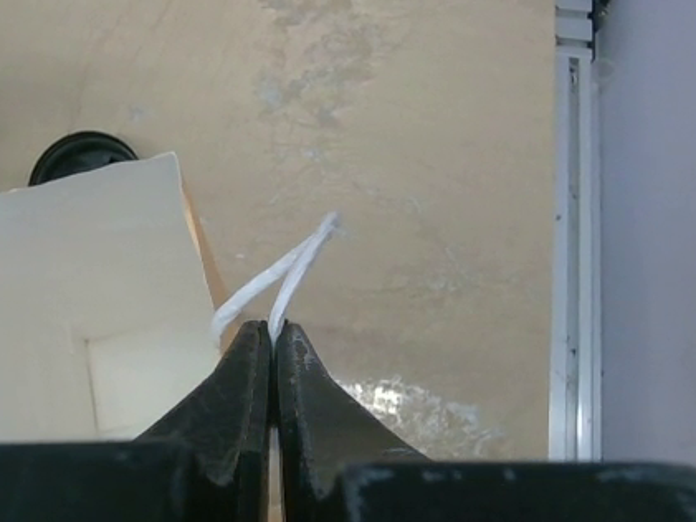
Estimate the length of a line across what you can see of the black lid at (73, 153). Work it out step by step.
Real span ≈ 6.7 cm
Edge pixels: (37, 163), (122, 141)
Span in pixels = √((122 − 37)² + (163 − 141)²) = 88 px
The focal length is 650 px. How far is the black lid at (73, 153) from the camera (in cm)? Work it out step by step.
Depth = focal length × real span / span in pixels = 650 × 6.7 / 88 = 49.5 cm
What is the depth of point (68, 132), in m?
0.53
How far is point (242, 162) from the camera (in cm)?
51.6
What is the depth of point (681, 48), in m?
0.45
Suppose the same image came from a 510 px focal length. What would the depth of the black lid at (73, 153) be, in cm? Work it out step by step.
Depth = focal length × real span / span in pixels = 510 × 6.7 / 88 = 38.8 cm
